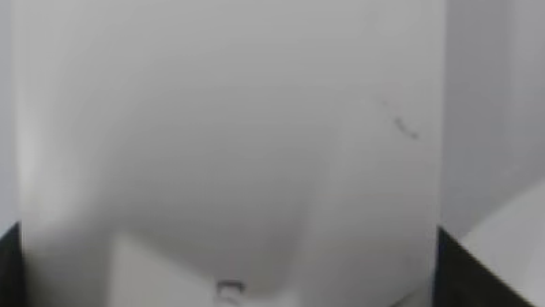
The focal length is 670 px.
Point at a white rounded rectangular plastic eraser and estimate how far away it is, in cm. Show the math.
Pixel: (230, 52)
Edge pixels: (21, 181), (438, 180)
Apparent span = sqrt((438 - 21)^2 + (181 - 180)^2) = 417 px
Real span: about 6.0 cm
Distance = focal length * real span / apparent span = 670 * 6.0 / 417 = 9.6 cm
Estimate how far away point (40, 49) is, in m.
0.10
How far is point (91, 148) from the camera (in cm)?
9.6
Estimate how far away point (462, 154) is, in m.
0.13
